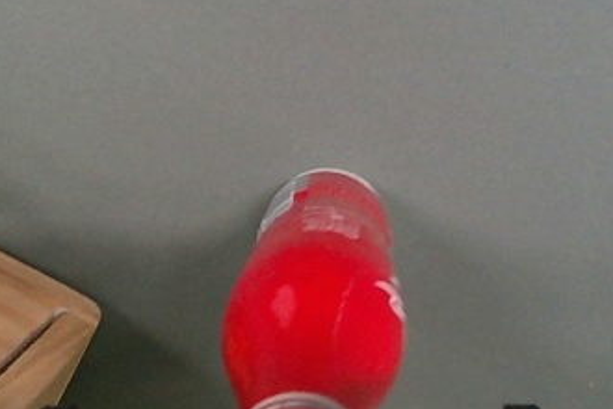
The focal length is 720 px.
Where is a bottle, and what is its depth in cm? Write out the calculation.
Pixel: (313, 320)
Opposite edges: (228, 372), (396, 374)
Apparent size = sqrt((396 - 228)**2 + (374 - 372)**2) = 168 px
True size ~ 4.3 cm
Distance from the camera = focal length * true size / apparent size = 720 * 4.3 / 168 = 18.4 cm
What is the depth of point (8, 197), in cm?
30.6
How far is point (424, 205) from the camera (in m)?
0.305
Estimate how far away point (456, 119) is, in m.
0.297
